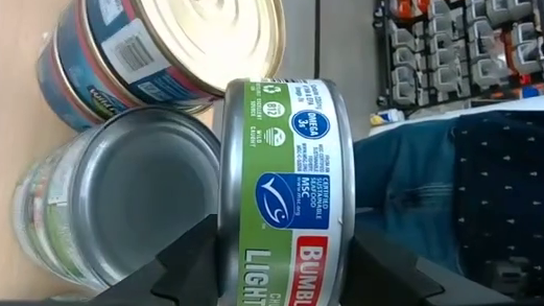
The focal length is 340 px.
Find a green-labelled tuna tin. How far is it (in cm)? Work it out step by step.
Pixel: (287, 156)
Edges: (220, 200), (353, 200)
Size in pixels = 353 - 220 = 133 px
Actual size: about 3.3 cm
Distance = focal length * actual size / size in pixels = 340 * 3.3 / 133 = 8.4 cm
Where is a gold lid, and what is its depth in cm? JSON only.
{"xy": [213, 20], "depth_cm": 13.6}
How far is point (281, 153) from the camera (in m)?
0.084
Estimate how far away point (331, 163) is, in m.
0.084
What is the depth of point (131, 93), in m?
0.150
